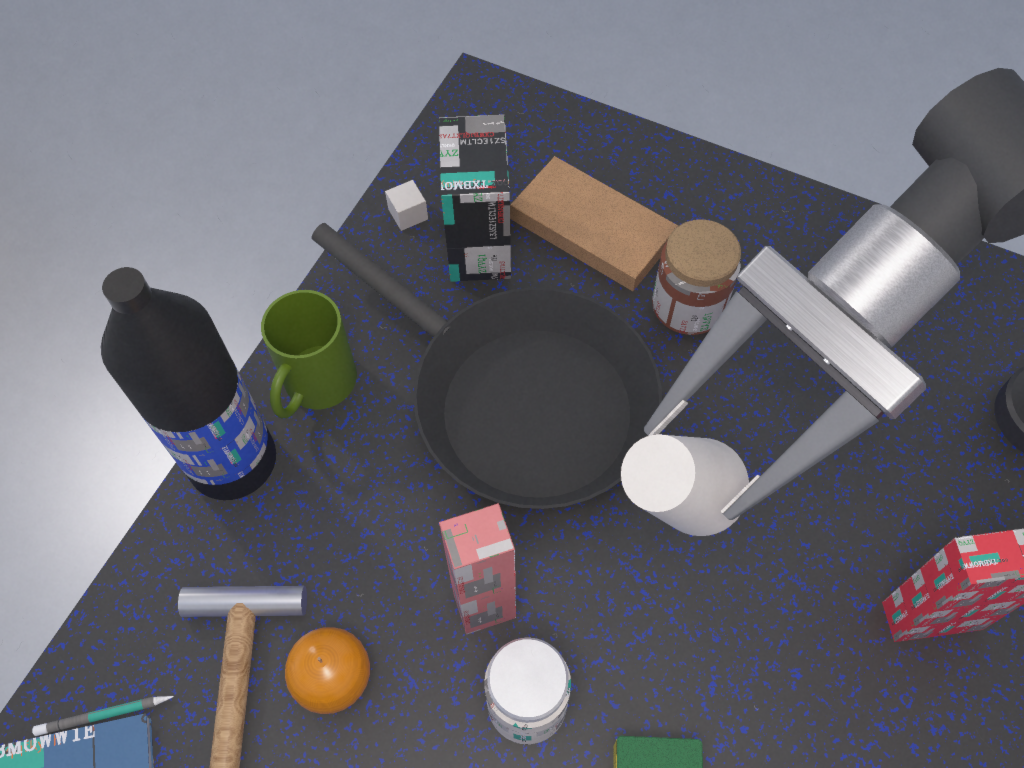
- depth of the jar at pixel (x=527, y=690) (meters): 0.799
- depth to the box at pixel (x=481, y=567) (meters): 0.775
- larger camera distance the surface at (x=115, y=287) or the mug at pixel (x=304, y=334): mug at pixel (x=304, y=334)
